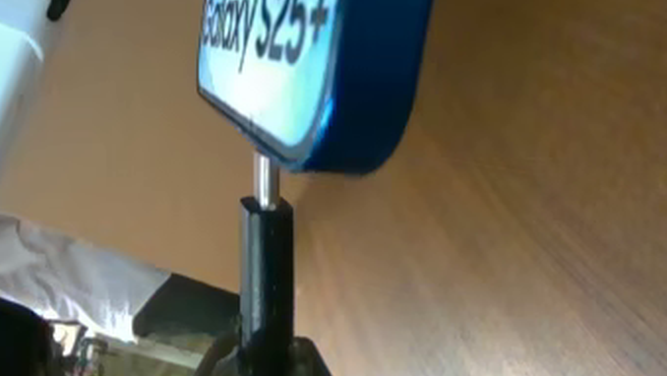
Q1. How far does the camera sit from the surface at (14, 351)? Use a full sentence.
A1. The surface at (14, 351) appears at a camera distance of 31.1 cm.

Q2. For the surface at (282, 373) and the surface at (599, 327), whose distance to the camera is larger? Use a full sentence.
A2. Between the surface at (282, 373) and the surface at (599, 327), the greater distance from the camera belongs to the surface at (599, 327).

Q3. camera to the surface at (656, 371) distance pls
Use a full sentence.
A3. The estimated depth of the surface at (656, 371) from the camera is 36.0 cm.

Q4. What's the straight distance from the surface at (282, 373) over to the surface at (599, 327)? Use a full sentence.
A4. The segment joining the surface at (282, 373) and the surface at (599, 327) has a length of 36.0 cm.

